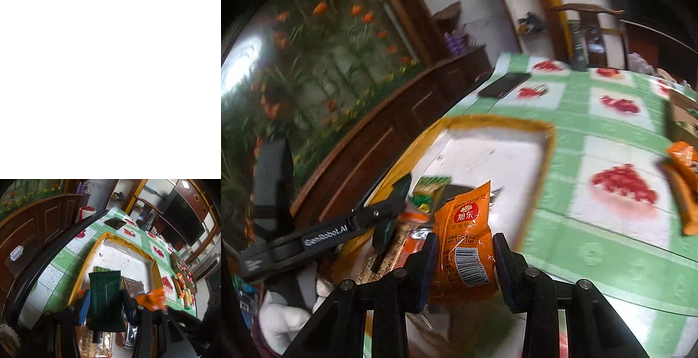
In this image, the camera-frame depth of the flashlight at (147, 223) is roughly 46.1 centimetres.
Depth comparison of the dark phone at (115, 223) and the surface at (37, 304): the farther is the dark phone at (115, 223).
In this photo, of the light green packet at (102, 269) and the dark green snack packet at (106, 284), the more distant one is the light green packet.
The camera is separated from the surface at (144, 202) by 73.1 centimetres.
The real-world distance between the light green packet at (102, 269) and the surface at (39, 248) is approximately 108.2 centimetres.
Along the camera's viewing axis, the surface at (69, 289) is 14.6 centimetres out.
